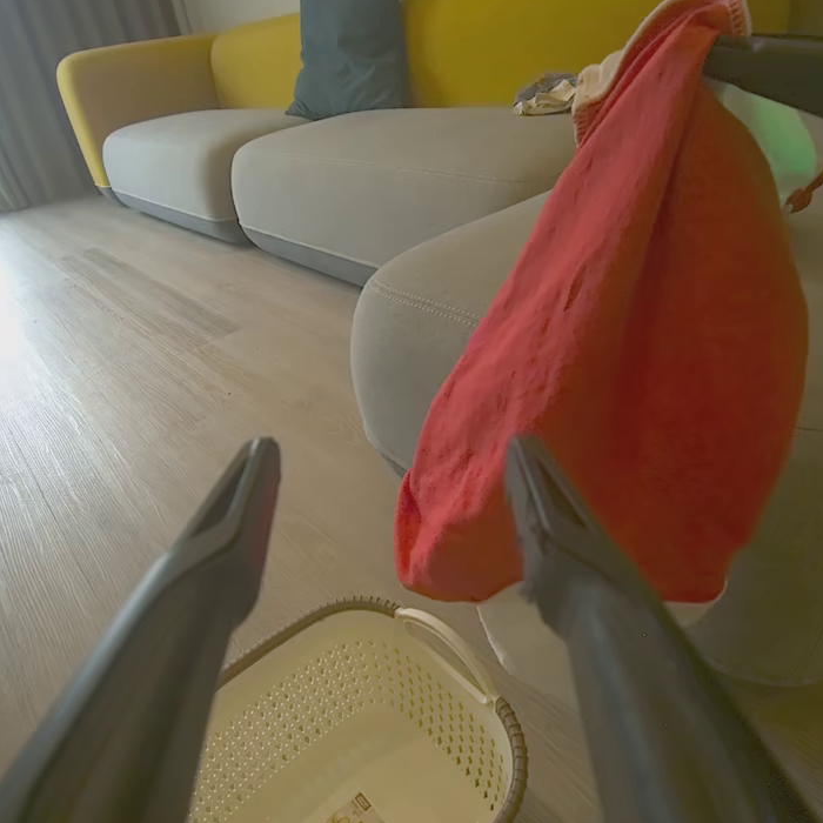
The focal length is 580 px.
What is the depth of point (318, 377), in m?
1.159
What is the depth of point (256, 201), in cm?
160.3
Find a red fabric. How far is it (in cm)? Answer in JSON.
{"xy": [634, 356], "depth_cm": 23.1}
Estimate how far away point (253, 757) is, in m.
0.492
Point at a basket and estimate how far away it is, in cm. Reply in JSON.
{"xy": [362, 733], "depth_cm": 54.3}
